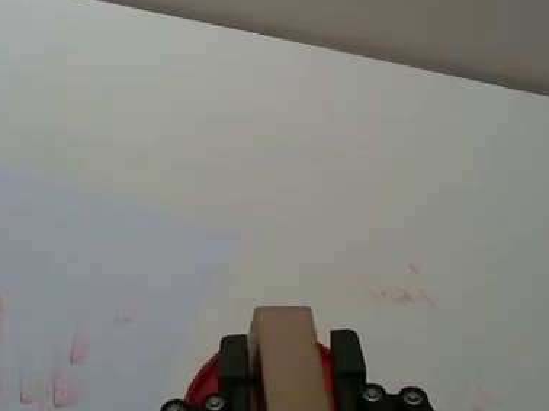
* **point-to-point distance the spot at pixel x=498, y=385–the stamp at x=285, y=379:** 10.3 cm
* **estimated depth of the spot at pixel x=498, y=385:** 21.2 cm
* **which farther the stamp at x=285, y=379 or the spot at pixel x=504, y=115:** the spot at pixel x=504, y=115
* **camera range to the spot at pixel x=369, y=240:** 26.7 cm
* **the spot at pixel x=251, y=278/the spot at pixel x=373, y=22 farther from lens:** the spot at pixel x=373, y=22
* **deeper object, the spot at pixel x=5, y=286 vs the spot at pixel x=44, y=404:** the spot at pixel x=5, y=286
